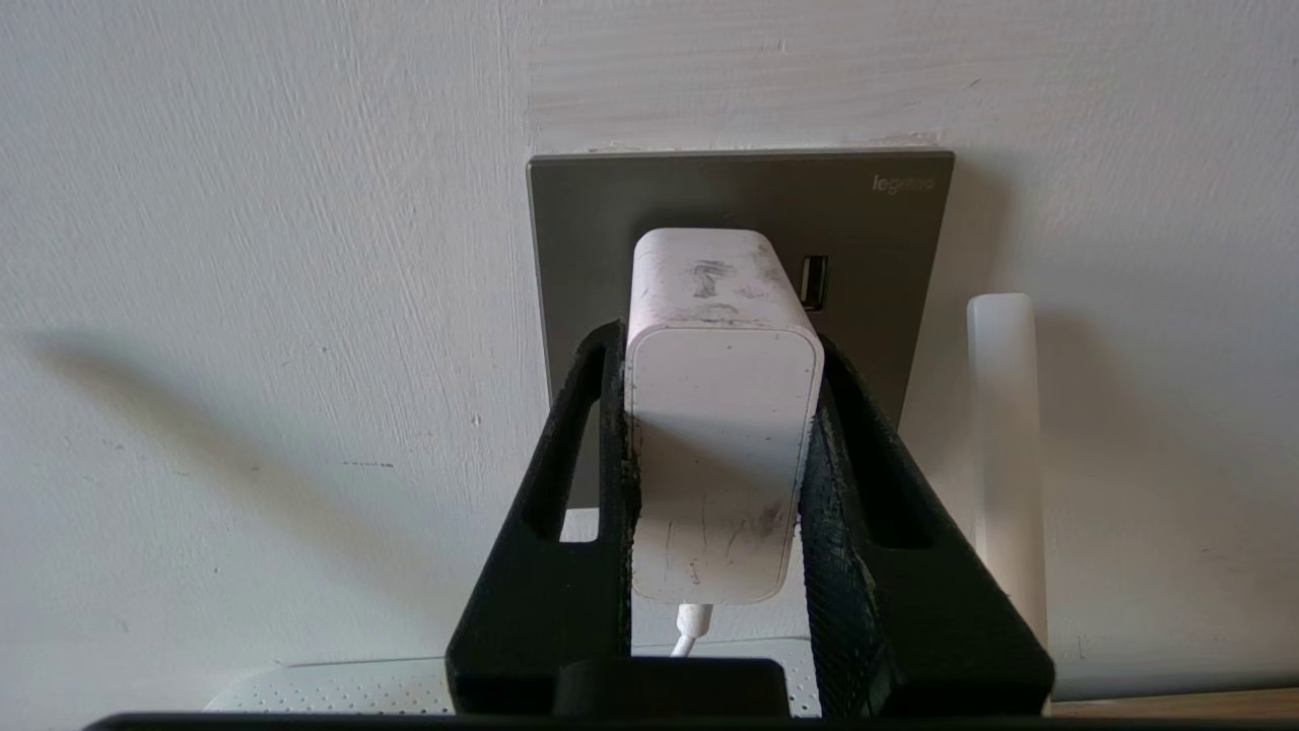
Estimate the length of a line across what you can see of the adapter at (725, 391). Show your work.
Actual size ≈ 7.2 cm
Opposite edges: (725, 229), (725, 604)
Size in pixels = 604 - 229 = 375 px
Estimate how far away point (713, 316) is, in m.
0.10
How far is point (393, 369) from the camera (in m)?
0.16
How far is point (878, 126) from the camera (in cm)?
13.5
